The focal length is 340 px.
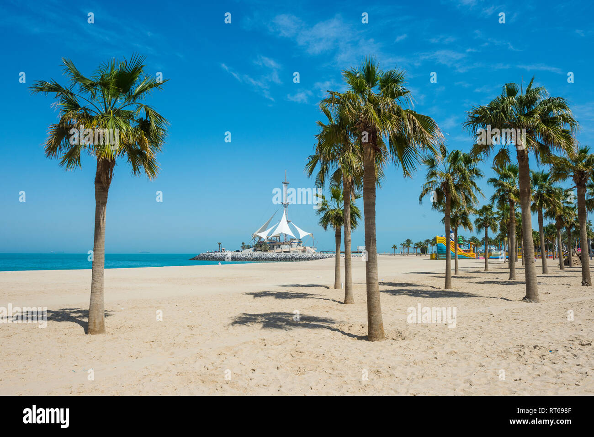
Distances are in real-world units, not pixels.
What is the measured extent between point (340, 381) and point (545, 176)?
28.7 m

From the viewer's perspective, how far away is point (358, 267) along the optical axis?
49969 mm

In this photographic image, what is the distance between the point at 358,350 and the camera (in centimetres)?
791

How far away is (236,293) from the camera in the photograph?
18.9 m

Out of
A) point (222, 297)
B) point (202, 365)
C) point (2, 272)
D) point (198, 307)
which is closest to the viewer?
point (202, 365)

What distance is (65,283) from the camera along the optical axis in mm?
24578

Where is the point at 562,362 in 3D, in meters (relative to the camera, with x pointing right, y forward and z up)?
(5.30, 6.74, -2.86)

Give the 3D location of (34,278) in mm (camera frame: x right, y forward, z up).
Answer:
(-21330, 27438, -4901)

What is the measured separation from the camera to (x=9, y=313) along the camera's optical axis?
12469mm

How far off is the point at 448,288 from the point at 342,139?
14614 mm

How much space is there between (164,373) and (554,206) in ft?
103

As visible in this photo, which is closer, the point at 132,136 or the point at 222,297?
the point at 132,136

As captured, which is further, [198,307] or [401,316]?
[198,307]

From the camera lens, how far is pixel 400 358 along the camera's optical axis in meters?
7.34

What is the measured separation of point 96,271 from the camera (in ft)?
30.7

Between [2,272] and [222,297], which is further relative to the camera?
[2,272]

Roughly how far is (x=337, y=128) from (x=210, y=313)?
8.22 meters

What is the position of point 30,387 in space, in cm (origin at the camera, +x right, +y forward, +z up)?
(-456, 579, -289)

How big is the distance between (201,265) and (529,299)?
49.1 meters

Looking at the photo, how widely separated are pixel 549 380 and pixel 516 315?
664 centimetres

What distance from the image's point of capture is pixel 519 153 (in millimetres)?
14977

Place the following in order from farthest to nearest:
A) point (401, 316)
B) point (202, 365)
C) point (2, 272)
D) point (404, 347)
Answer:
point (2, 272) > point (401, 316) > point (404, 347) > point (202, 365)

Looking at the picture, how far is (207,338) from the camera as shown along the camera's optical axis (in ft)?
29.9
